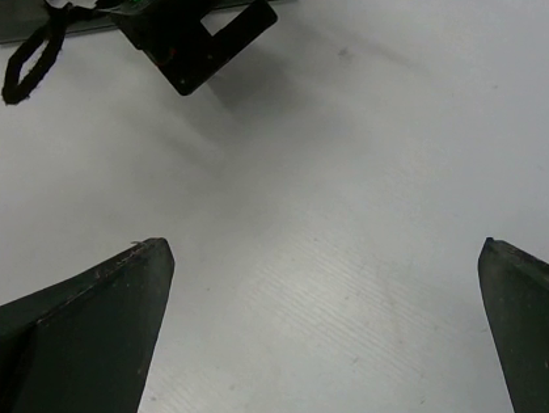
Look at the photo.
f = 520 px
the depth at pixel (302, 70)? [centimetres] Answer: 48.0 cm.
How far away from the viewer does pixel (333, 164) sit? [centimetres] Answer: 44.1 cm.
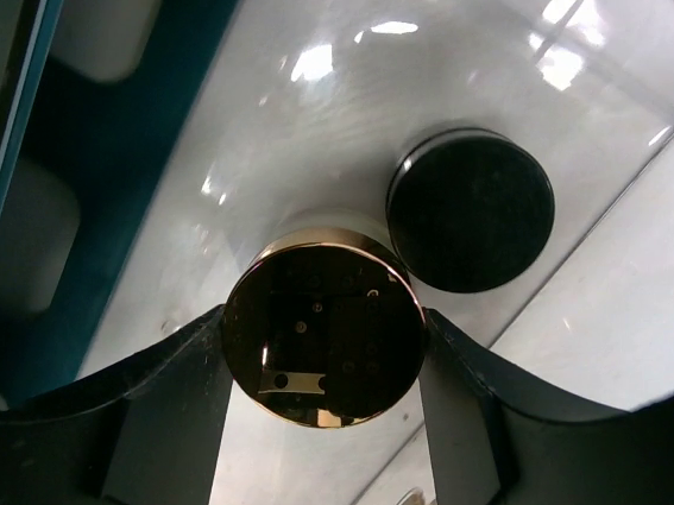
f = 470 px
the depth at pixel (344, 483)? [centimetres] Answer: 20.8 cm.
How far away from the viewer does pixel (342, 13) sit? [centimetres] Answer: 14.4 cm.
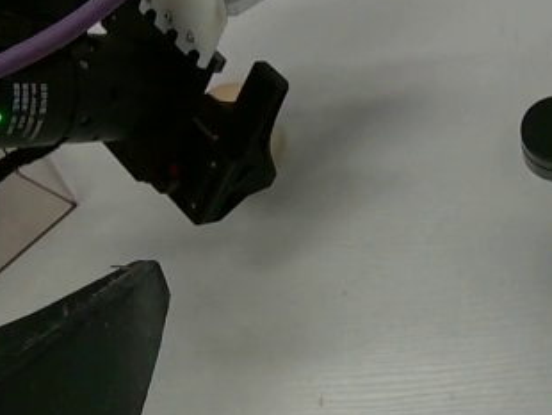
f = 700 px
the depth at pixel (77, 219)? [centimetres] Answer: 54.6 cm.
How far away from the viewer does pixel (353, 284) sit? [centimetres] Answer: 44.9 cm.
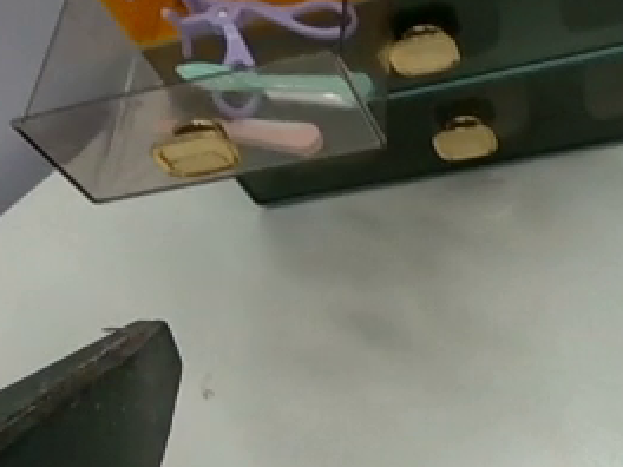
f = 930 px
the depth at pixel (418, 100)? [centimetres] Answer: 56.2 cm.
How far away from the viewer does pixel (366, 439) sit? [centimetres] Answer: 53.3 cm.
